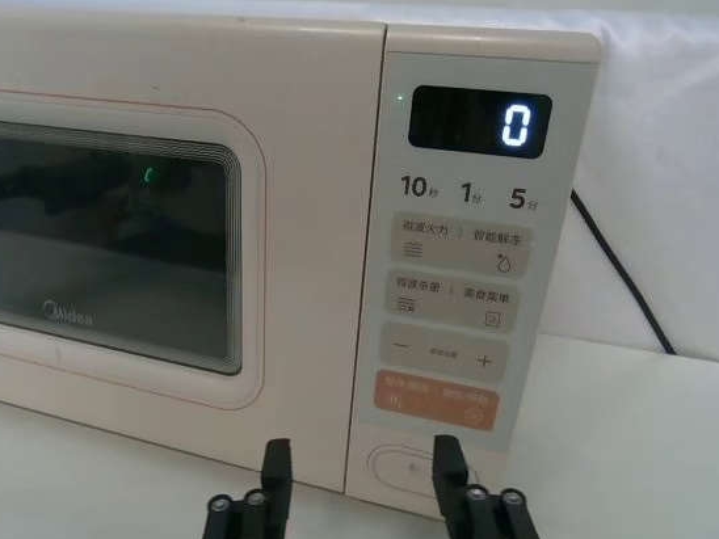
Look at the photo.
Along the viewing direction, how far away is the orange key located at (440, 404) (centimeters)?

25 cm

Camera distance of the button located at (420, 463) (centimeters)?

27 cm

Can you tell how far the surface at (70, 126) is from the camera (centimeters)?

25 cm

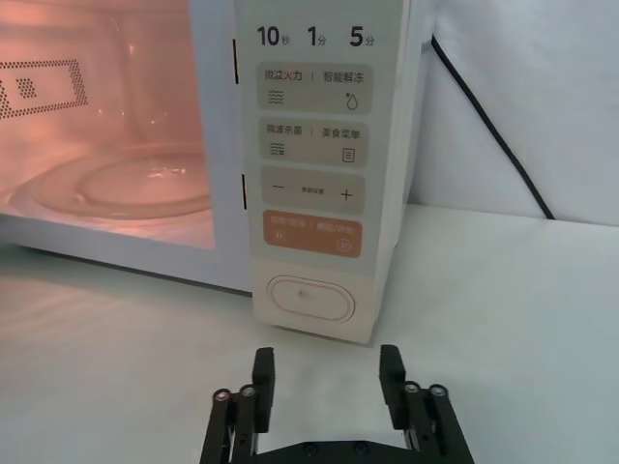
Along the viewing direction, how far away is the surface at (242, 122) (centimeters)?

20 cm

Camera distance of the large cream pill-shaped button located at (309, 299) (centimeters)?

24 cm

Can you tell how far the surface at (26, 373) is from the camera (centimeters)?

24 cm

